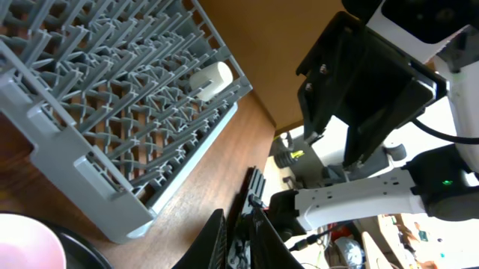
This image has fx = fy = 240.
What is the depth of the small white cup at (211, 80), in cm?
56.6
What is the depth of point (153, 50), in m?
0.457
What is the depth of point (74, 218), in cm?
31.3
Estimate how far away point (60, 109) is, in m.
0.252
